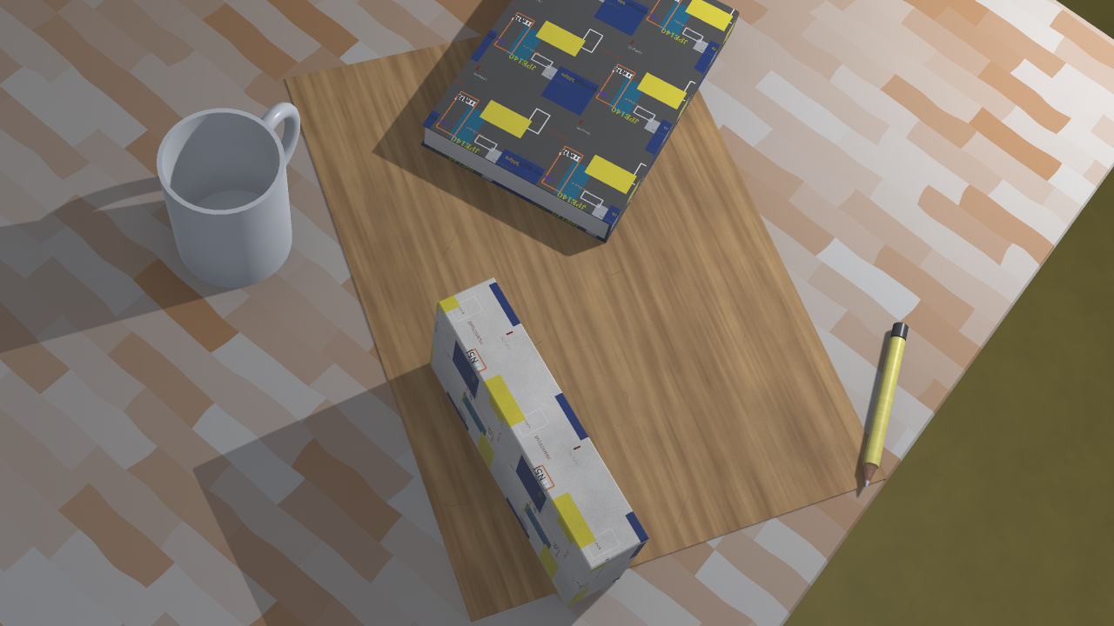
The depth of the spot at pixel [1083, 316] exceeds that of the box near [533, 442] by 116.3 cm.
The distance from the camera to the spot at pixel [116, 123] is 86.2 cm.
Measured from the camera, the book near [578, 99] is 89.1 cm away.
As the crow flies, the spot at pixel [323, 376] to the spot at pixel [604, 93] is 27.8 cm.
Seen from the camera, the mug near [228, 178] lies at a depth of 83.5 cm.
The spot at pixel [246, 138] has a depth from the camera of 79.1 cm.
